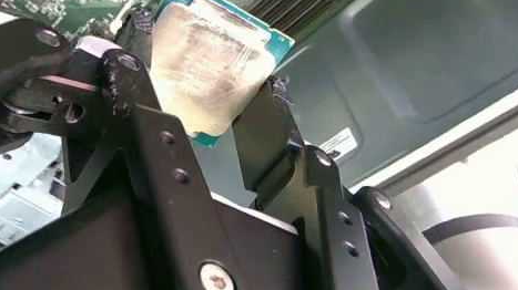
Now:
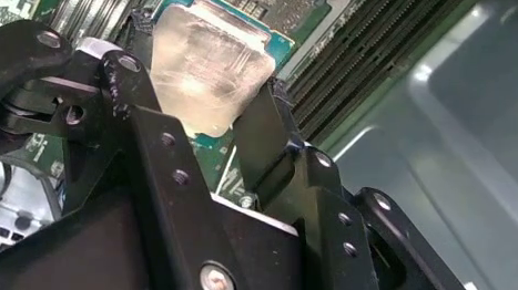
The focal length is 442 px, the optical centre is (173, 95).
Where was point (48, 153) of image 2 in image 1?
[64, 23]
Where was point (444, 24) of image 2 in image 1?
out of view
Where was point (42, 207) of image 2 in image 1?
hidden
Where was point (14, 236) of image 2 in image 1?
hidden
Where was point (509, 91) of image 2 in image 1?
[399, 22]
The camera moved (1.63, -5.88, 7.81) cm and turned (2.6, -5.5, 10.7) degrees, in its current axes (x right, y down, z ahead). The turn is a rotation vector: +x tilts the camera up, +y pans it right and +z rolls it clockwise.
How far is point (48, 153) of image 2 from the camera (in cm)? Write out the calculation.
In image 1: (64, 23)
Lens distortion: small
Without the rotation = (64, 23) rotated by (-2.6, 5.5, -10.7) degrees = (99, 62)
Shift in y = 62 - 153 = -91 px
Pixels from centre = 62 - 95 = -33 px
Depth = (focal length · move down - pixels from centre · move ahead) / shift = (442 · (-5.88) - (-33) · 7.81) / (-91) = (-2598.96 - (-257.73)) / (-91) = -2341.23 / (-91) = 25.7 cm
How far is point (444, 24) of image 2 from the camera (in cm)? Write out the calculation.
In image 1: out of view, so can't triangulate
Depth ≈ 21.1 cm
